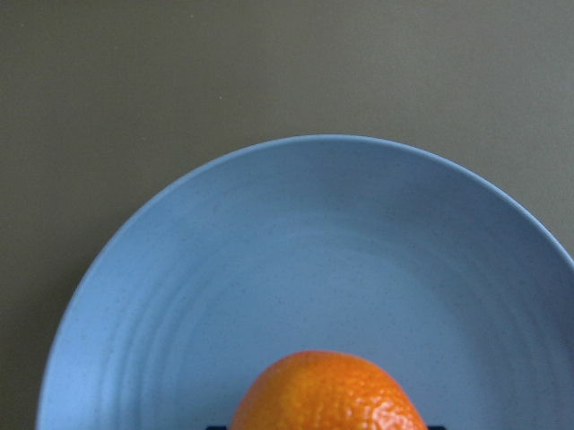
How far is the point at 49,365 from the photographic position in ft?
0.546

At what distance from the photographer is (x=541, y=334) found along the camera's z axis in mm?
180

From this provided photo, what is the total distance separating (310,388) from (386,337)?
3.00 inches

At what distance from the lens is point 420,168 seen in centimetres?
18.2

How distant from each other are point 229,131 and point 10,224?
0.122m

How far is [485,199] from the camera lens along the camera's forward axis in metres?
0.182

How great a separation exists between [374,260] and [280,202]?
5.2cm

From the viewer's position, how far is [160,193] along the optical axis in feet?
0.587

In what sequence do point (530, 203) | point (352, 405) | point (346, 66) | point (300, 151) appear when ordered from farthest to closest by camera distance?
point (346, 66), point (530, 203), point (300, 151), point (352, 405)

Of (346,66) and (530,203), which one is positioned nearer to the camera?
(530,203)

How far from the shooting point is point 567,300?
0.176 meters

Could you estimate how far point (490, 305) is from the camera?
0.615 feet

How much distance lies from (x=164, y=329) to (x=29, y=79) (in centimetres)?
16.2

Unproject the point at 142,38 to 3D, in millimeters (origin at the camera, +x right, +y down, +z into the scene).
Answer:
(-82, -100, 235)

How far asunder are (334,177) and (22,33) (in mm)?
202

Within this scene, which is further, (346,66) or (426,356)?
(346,66)

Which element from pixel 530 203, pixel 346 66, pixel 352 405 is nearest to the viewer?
pixel 352 405

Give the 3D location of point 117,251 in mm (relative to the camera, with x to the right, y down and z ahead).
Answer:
(-73, 16, 179)

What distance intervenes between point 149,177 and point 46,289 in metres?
0.074

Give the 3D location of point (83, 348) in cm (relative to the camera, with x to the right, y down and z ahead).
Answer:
(-8.6, 5.7, 17.4)

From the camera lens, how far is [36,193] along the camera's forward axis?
0.216 m

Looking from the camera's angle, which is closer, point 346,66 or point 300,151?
point 300,151

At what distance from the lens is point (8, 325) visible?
0.657ft
